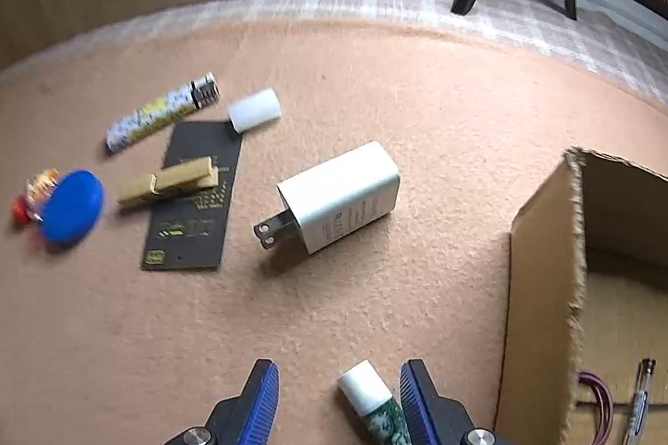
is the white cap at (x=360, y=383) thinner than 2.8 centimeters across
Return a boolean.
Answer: true
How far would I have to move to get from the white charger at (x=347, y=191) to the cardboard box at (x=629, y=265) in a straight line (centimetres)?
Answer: about 15.9 centimeters
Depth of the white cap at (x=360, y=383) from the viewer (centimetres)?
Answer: about 13.6 centimeters
